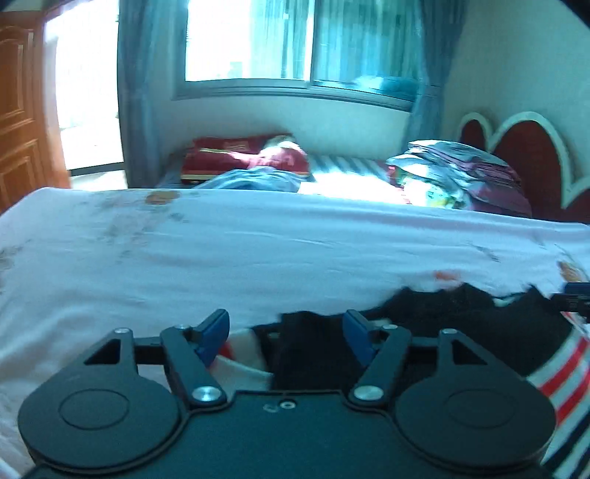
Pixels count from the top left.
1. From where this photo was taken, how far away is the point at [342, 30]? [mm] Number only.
1402
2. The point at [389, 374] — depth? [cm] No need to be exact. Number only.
7
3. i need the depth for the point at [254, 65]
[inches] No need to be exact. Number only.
62
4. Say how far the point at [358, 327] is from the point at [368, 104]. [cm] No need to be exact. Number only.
189
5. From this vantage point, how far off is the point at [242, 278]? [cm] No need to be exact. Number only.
29
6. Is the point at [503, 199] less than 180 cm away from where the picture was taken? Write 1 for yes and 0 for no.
1
